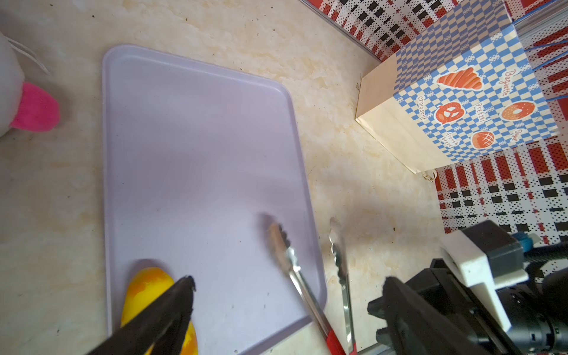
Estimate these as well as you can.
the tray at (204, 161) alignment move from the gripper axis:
left 0.11 m and down 0.02 m
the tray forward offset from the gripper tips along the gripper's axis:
0.19 m
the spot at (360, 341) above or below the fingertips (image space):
below
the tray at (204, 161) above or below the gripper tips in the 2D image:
above
